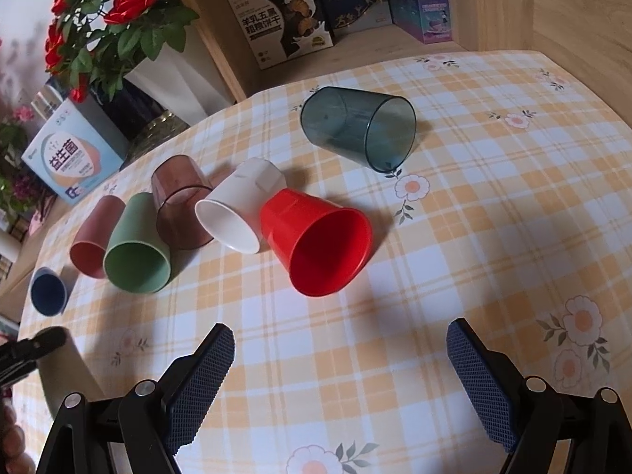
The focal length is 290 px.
If you read the photo like a line of English text, does the green cup at pixel (136, 257) come after or before the middle?
(1) after (2) before
Answer:
2
Working right-to-left across the frame, which of the green cup at pixel (136, 257) and the white cup at pixel (236, 192) gets handled last, the white cup at pixel (236, 192) or the green cup at pixel (136, 257)?
(1) the white cup (2) the green cup
Answer:
2
